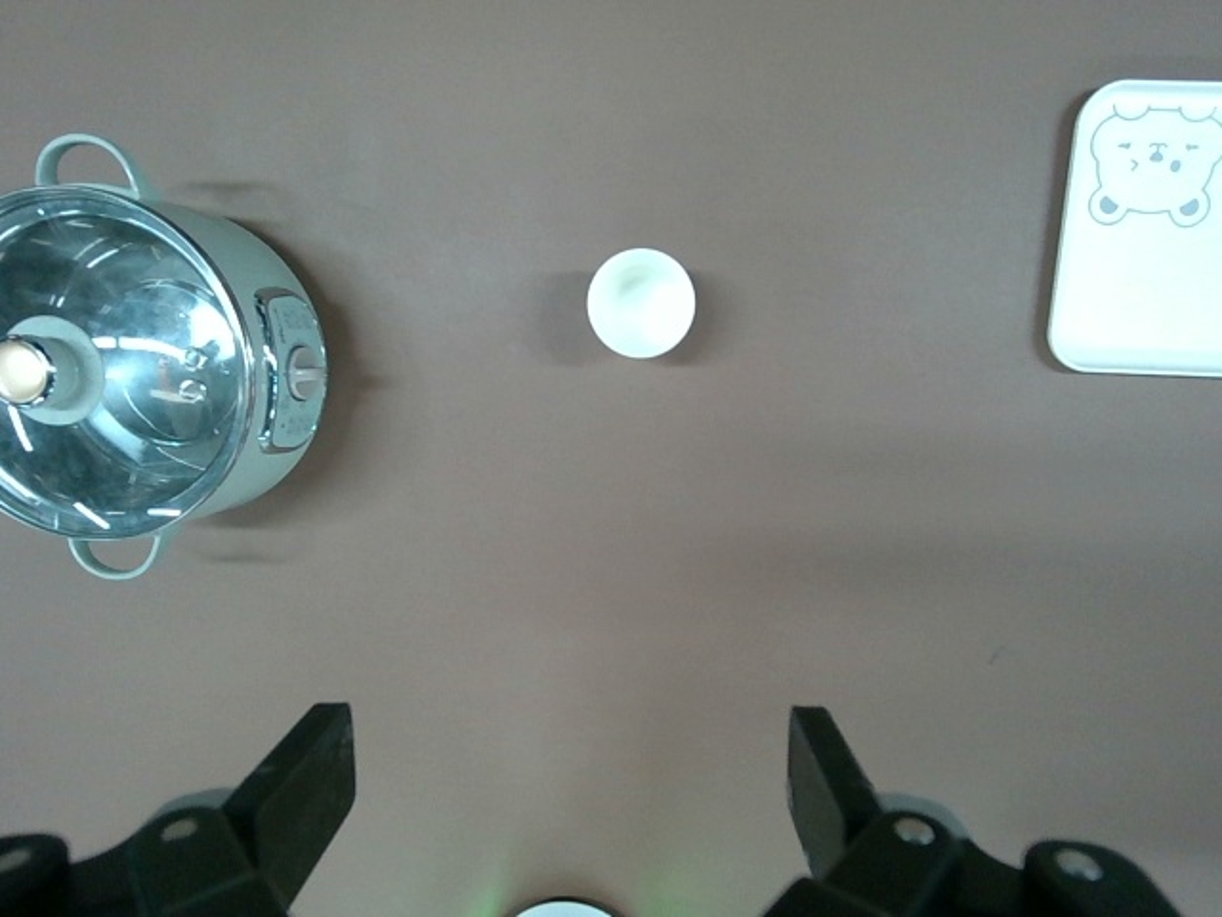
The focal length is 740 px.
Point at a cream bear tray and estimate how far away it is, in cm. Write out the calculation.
Position in the image: (1146, 287)
Opposite edges: (1134, 81), (1134, 373)
Apparent size = 373 - 81 = 292 px
Actual size: about 22.4 cm
Distance = focal length * actual size / apparent size = 740 * 22.4 / 292 = 56.8 cm
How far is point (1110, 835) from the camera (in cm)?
67.1
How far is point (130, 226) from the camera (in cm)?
49.8
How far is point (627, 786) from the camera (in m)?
0.683
